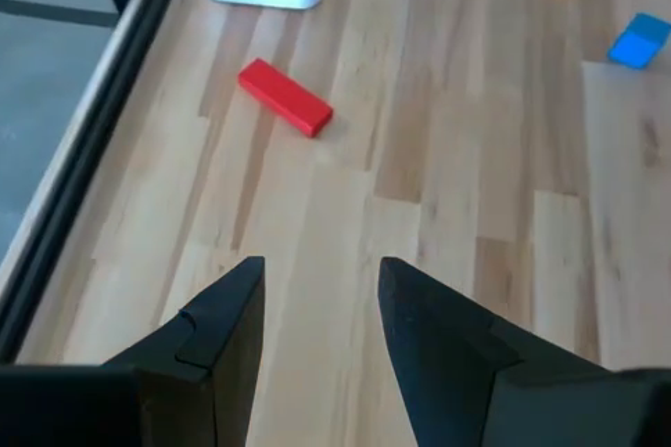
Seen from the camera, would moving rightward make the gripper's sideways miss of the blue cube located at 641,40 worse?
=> no
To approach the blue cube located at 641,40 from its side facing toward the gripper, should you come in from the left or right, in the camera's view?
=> left
